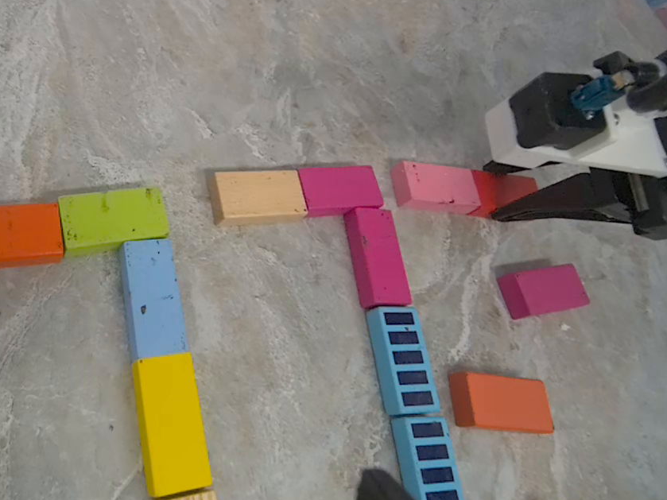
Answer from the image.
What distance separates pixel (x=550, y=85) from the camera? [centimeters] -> Its depth is about 32.6 cm.
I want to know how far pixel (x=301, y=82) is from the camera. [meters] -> Around 0.407 m.
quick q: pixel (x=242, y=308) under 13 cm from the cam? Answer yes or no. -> no
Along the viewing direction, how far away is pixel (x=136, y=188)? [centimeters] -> Its depth is about 29.2 cm.
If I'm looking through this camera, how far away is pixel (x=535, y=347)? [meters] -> Around 0.438 m.
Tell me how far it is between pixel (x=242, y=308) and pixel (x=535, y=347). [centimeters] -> ~21.7 cm
